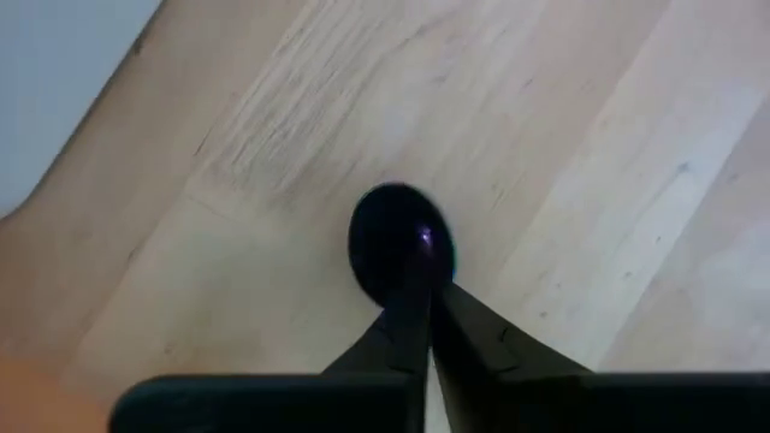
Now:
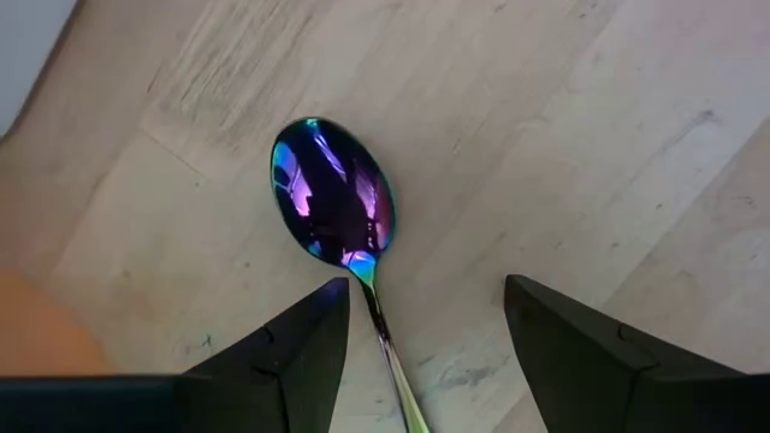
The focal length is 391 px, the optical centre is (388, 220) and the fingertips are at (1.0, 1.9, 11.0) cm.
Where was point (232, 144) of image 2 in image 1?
[289, 204]
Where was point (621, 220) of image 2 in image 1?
[631, 253]
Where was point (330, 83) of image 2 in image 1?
[388, 144]
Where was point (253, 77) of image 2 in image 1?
[311, 138]
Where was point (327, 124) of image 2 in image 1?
[403, 188]
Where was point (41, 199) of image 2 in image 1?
[62, 271]
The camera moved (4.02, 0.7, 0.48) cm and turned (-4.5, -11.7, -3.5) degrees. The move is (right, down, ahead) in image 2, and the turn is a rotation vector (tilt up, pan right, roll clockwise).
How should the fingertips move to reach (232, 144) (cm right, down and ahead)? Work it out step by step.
Match in image 1: (289, 204)
Lens distortion: small
Corrected for the turn = (289, 204) rotated by (4.5, 11.7, 3.5) degrees = (373, 170)
Shift in x = 373 - 232 = 141 px
Pixels from centre = 373 - 388 = -15 px
Depth = (focal length * move right - pixels from centre * move ahead) / shift = (391 * 4.02 - (-15) * 0.48) / 141 = (1571.82 - (-7.2)) / 141 = 1579.02 / 141 = 11.2 cm
Right of the camera = (x - centre x) * depth / focal length = (232 - 388) * 11.2 / 391 = -4.5 cm
Down from the camera = (y - centre y) * depth / focal length = (144 - 220) * 11.2 / 391 = -2.2 cm
Offset = (right, down, depth) - fingertips = (-4.5, -2.2, 11.2) - (1.0, 1.9, 11.0) = (-5.5, -4.1, 0.2) cm
Would the fingertips close on that exact spot? no
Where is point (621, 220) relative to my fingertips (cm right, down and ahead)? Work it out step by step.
Match in image 1: (631, 253)
Lens distortion: small
Corrected for the turn = (631, 253) rotated by (4.5, 11.7, 3.5) degrees = (756, 245)
Shift in x = 756 - 621 = 135 px
Pixels from centre = 756 - 388 = 368 px
Depth = (focal length * move right - pixels from centre * move ahead) / shift = (391 * 4.02 - 368 * 0.48) / 135 = (1571.82 - 176.64) / 135 = 1395.18 / 135 = 10.3 cm
Right of the camera = (x - centre x) * depth / focal length = (621 - 388) * 10.3 / 391 = 6.1 cm
Down from the camera = (y - centre y) * depth / focal length = (220 - 220) * 10.3 / 391 = 0.0 cm
Offset = (right, down, depth) - fingertips = (6.1, 0.0, 10.3) - (1.0, 1.9, 11.0) = (5.1, -1.9, -0.7) cm
Would the fingertips close on that exact spot? no
